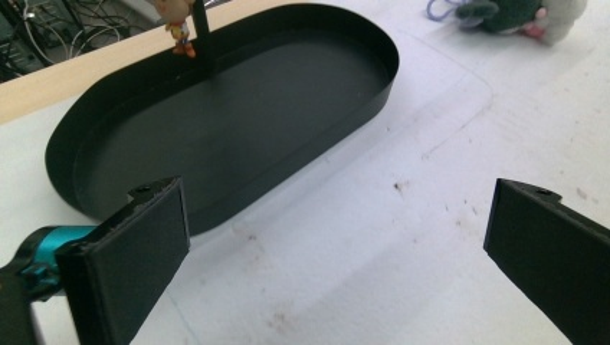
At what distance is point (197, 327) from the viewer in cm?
18.3

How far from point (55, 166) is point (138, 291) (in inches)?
7.92

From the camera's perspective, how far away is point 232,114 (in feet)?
0.90

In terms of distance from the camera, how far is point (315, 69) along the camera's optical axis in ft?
1.02

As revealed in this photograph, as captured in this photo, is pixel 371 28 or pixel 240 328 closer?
pixel 240 328

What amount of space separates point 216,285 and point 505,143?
0.26 meters

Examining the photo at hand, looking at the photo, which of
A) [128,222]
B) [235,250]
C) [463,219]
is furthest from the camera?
[463,219]

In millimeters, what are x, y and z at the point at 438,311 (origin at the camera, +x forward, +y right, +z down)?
(193, 82, 86)

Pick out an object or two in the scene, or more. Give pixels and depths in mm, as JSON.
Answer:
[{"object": "thin post", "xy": [200, 33], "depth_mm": 270}]

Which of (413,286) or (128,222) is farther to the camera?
(413,286)

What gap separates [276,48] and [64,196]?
23.0cm

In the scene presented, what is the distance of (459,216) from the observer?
0.751 ft

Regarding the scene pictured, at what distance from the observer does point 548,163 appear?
0.26m

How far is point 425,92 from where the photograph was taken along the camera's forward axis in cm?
30.2

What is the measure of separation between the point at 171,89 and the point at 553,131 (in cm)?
34.9

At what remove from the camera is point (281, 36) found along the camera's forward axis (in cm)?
33.4

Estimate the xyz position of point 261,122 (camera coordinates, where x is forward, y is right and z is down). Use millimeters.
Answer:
(269, -38, -43)

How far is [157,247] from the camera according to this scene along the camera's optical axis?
2.90 inches
